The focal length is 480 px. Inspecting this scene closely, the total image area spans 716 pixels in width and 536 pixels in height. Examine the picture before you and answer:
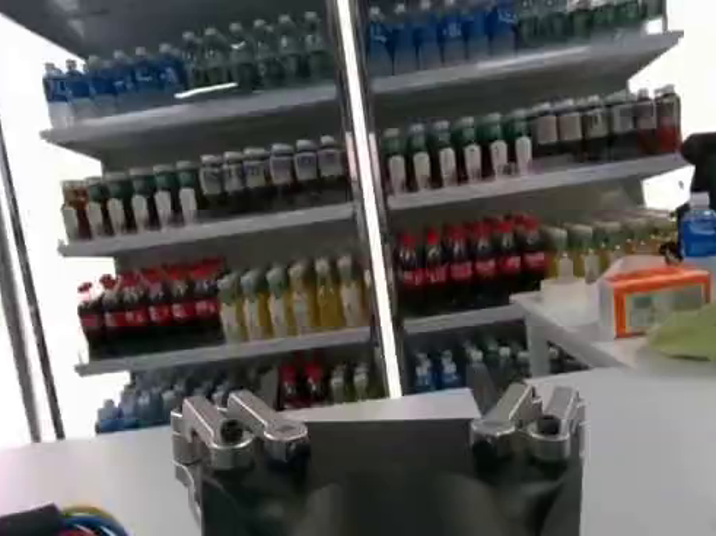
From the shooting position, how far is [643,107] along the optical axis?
1.353 m

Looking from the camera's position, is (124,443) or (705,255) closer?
(124,443)

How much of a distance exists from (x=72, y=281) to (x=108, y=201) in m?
0.846

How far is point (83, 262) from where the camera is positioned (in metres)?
2.089

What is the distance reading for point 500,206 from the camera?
1669mm

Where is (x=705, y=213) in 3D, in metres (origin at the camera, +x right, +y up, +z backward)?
(0.630, 0.099, -0.865)

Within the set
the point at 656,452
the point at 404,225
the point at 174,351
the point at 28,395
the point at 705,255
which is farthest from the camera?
the point at 28,395

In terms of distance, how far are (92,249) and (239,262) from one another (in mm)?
476

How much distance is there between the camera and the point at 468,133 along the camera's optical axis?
1396 mm

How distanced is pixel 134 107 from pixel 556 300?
4.355ft

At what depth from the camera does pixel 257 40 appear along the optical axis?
1.443m

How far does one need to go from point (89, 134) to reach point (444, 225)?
3.603 ft

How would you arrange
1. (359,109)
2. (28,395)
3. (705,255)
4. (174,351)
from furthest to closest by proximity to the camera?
(28,395) > (174,351) > (359,109) > (705,255)

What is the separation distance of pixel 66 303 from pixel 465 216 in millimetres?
1734

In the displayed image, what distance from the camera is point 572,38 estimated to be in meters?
1.406

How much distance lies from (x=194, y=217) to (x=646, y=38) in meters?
1.402

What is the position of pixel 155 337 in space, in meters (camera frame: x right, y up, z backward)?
(-0.617, -0.211, -1.467)

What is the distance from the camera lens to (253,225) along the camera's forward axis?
142.4 centimetres

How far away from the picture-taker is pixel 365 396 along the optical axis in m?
1.406

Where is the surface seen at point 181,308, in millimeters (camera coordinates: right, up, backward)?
(-522, -119, -1429)

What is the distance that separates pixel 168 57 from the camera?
1472mm

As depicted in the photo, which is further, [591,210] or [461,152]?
[591,210]
